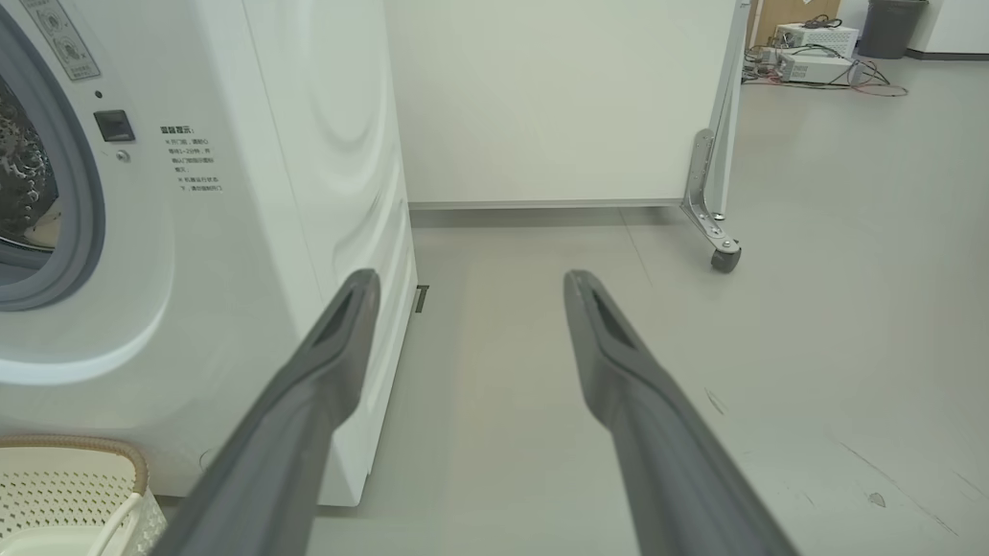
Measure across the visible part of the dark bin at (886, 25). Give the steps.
True size ≈ 22.8 cm
Opposite edges: (865, 21), (914, 32)
Size in the image = √((914 − 865)² + (32 − 21)²) = 50 px
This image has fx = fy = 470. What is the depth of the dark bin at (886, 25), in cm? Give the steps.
Distance from the camera = focal length × true size / size in the image = 470 × 22.8 / 50 = 214.3 cm
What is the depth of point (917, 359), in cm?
70.9
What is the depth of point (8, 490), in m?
0.519
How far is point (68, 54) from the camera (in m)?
0.294
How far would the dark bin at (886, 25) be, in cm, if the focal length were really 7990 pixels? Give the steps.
Distance from the camera = focal length × true size / size in the image = 7990 × 22.8 / 50 = 3643.4 cm
